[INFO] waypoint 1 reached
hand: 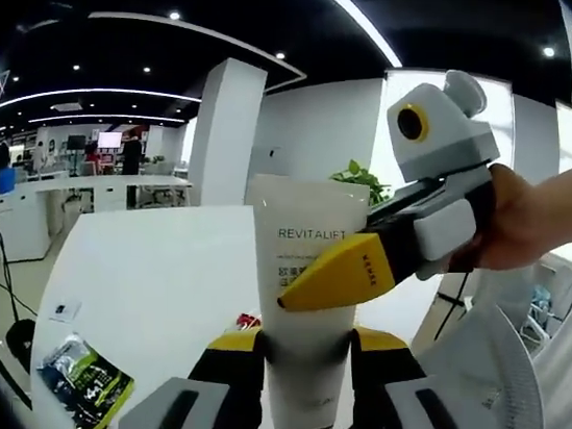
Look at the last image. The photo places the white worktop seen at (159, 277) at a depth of 0.419 meters.
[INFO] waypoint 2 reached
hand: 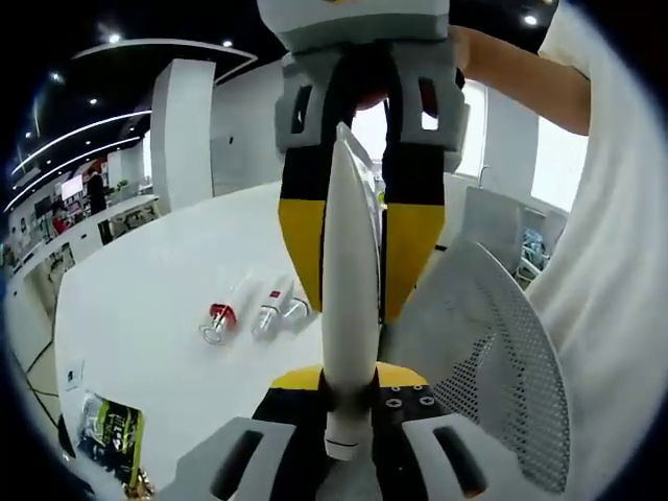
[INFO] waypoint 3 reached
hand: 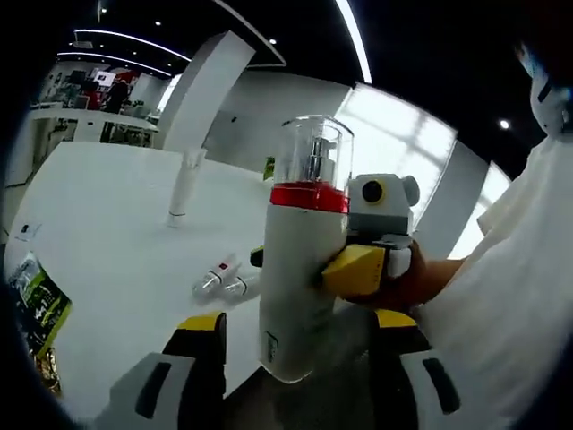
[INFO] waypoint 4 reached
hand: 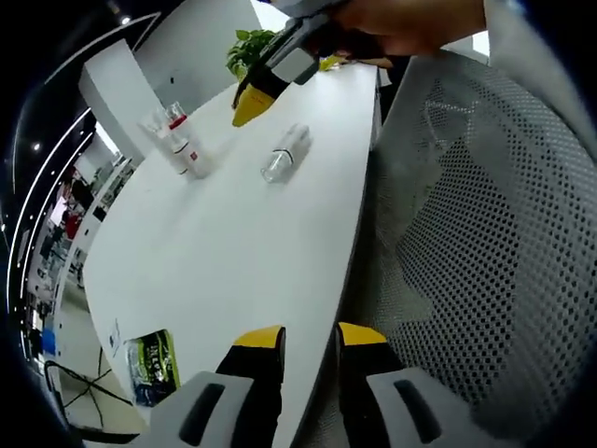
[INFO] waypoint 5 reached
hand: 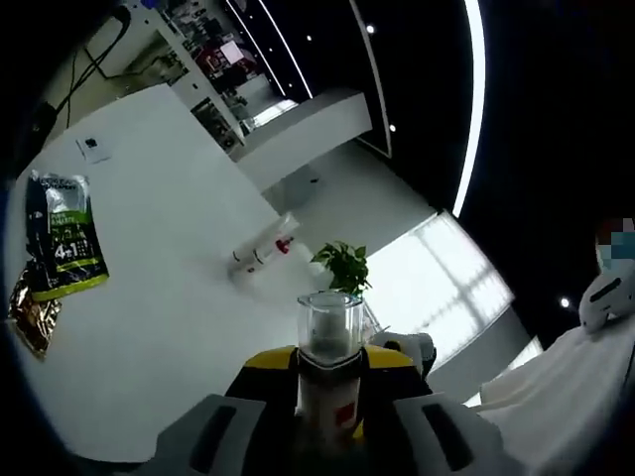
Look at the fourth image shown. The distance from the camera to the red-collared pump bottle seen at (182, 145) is 0.276 meters.
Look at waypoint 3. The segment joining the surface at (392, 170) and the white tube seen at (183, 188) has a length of 2.551 meters.
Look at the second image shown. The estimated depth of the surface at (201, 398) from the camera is 0.184 meters.
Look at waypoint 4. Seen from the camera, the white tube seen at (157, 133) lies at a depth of 0.240 meters.
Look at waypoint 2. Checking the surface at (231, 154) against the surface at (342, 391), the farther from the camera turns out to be the surface at (231, 154).
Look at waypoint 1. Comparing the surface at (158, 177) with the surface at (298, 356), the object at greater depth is the surface at (158, 177).
